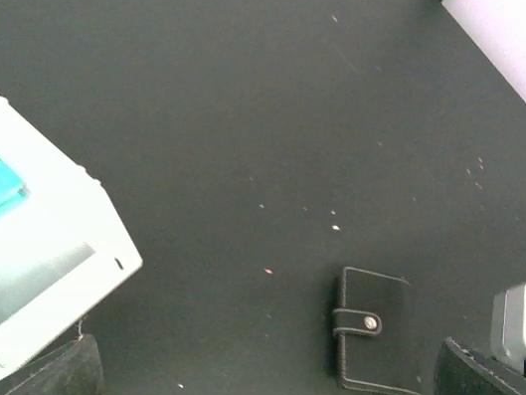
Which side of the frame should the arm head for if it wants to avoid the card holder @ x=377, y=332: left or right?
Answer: left
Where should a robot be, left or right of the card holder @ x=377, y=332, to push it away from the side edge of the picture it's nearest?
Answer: right
